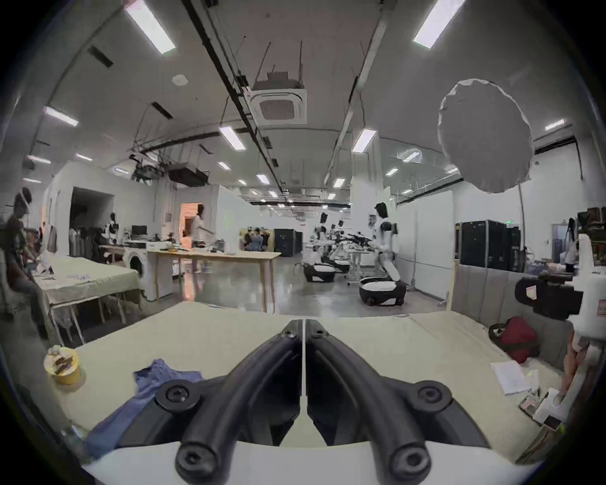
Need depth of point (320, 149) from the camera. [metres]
7.113 m
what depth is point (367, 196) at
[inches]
228.9 in
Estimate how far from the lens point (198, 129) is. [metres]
5.062 m
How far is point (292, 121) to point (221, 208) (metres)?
4.974 m
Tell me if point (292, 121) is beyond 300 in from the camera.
no
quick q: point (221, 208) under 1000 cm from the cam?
yes
